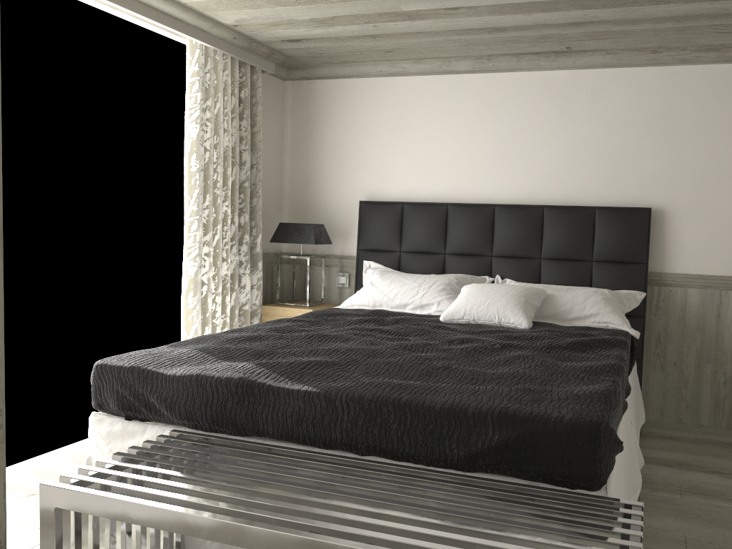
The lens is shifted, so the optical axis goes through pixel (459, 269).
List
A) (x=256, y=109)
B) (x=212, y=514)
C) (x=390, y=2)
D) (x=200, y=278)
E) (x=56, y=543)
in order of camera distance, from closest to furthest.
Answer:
(x=212, y=514), (x=56, y=543), (x=390, y=2), (x=200, y=278), (x=256, y=109)

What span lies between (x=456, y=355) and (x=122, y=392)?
149cm

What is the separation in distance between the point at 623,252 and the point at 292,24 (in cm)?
290

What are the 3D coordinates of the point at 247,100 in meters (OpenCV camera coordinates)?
(-1.67, -1.33, 4.92)

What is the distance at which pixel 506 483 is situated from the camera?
2.11 m

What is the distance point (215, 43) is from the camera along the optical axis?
4459 mm

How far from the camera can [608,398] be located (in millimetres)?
2375

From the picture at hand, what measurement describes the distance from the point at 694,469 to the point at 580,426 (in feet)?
6.95

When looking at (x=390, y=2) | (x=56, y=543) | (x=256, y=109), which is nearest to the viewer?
(x=56, y=543)

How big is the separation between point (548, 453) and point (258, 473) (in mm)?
999

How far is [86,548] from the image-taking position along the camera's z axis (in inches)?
83.4

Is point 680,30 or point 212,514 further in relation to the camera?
point 680,30

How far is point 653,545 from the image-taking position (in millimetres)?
2865

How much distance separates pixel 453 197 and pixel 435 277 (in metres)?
0.80

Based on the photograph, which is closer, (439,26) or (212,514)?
(212,514)

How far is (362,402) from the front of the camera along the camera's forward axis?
234 centimetres

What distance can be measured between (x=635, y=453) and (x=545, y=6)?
2669 millimetres

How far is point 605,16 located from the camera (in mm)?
3960

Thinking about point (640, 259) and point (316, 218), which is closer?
point (640, 259)

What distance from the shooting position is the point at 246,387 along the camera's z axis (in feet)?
8.18

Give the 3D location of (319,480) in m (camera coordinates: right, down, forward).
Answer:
(-0.47, 0.70, 2.08)

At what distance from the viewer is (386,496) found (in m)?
2.01

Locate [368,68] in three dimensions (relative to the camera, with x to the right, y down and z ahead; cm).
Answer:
(-77, -171, 529)
